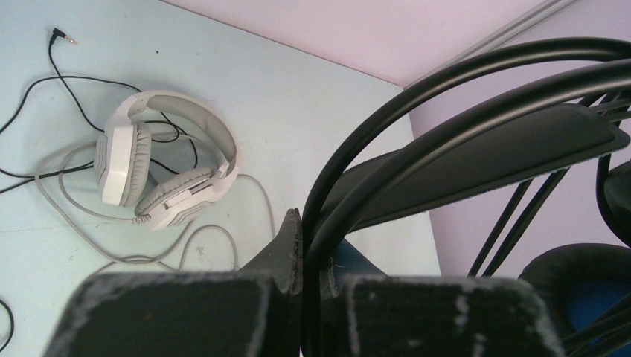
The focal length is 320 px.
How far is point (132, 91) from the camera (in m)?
0.49
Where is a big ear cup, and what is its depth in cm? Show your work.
Pixel: (200, 174)
Endpoints: (135, 209), (207, 167)
Apparent size = √((207 − 135)² + (209 − 167)²) = 83 px
Real size ≈ 10.1 cm
Distance = focal length × real size / apparent size = 320 × 10.1 / 83 = 38.9 cm
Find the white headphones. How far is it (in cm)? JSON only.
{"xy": [176, 201], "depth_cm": 39.4}
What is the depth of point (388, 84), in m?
0.92
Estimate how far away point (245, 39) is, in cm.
64.8
